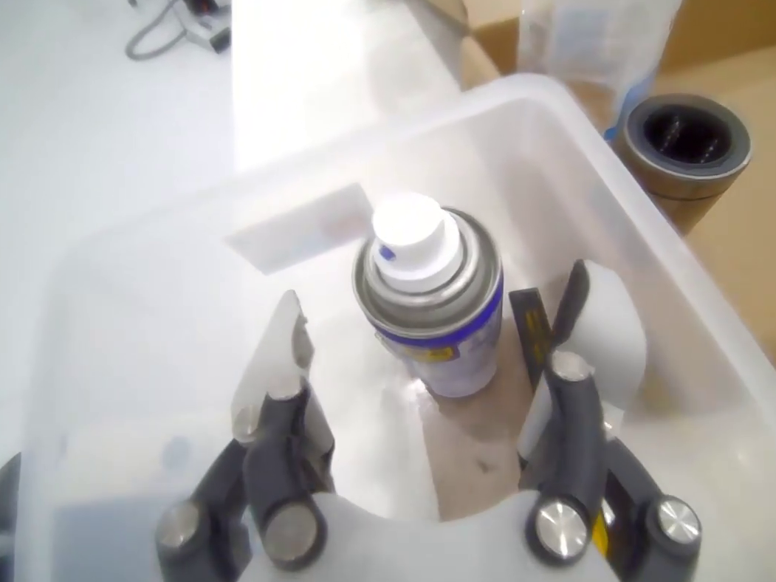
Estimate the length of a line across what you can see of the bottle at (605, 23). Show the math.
Physical size ≈ 5.8 cm
Edges: (519, 18), (671, 27)
Apparent size = √((671 − 519)² + (27 − 18)²) = 152 px
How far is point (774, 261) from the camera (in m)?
0.178
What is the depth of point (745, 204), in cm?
19.5
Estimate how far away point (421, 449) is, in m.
0.169
